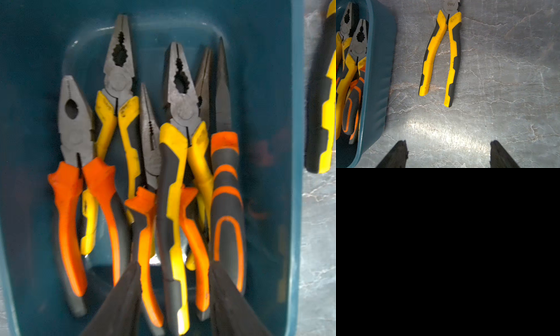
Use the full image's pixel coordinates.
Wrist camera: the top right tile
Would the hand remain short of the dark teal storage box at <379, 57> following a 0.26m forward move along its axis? No
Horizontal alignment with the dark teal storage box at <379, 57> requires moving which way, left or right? Left
